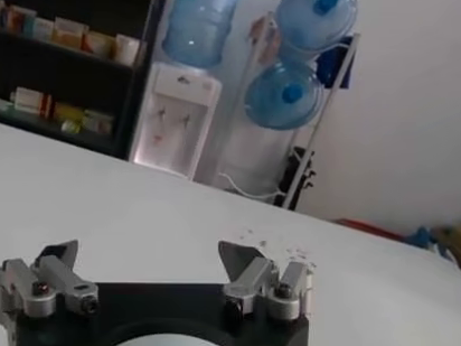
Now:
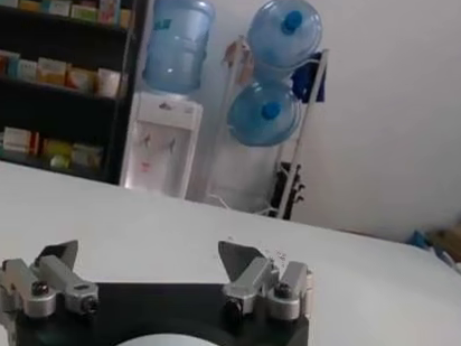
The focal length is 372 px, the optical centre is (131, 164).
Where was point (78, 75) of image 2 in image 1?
[95, 39]
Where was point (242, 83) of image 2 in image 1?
[264, 62]
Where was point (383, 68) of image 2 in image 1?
[413, 58]
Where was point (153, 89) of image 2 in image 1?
[173, 60]
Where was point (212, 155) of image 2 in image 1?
[224, 133]
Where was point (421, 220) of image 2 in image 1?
[428, 217]
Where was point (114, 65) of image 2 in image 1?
[134, 32]
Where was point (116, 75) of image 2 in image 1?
[135, 43]
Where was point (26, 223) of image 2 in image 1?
[42, 199]
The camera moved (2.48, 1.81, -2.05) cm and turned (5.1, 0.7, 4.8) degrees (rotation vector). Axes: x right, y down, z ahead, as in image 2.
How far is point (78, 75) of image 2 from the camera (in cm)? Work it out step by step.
In image 1: (95, 39)
Lens distortion: small
Corrected for the turn = (95, 39) rotated by (-5.1, -0.7, -4.8) degrees = (83, 78)
Shift in x = 83 - 78 = 5 px, too small to triangulate
Estimated depth ≈ 181.3 cm
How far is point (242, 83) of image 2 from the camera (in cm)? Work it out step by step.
In image 1: (264, 62)
Lens distortion: small
Corrected for the turn = (264, 62) rotated by (-5.1, -0.7, -4.8) degrees = (249, 87)
Shift in x = 249 - 242 = 7 px, too small to triangulate
Estimated depth ≈ 154.7 cm
